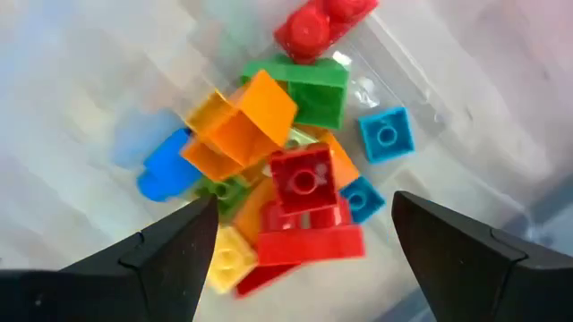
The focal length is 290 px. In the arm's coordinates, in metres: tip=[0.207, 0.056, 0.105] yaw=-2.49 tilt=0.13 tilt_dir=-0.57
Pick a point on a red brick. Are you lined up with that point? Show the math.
Red brick: at (304, 182)
Where the gripper would land: (309, 176)
Gap right in the picture ~ -0.002 m
Gap up in the picture ~ -0.003 m
Picture right, in the arm's axes = (cos(yaw), sin(yaw)) = (cos(-2.49), sin(-2.49)) = (-0.795, -0.606)
Picture up, in the arm's axes = (-sin(yaw), cos(yaw)) = (0.606, -0.795)
Move = gap right * picture right + gap up * picture up = -0.002 * (-0.795, -0.606) + (-0.003) * (0.606, -0.795) = (0.000, 0.004) m
New position = tip + move = (0.207, 0.056) + (0.000, 0.004) = (0.207, 0.060) m
Distance to move = sqrt(0.000**2 + 0.004**2) = 0.004 m
Lined up (within 0.02 m)? 0.004 < 0.02, so yes
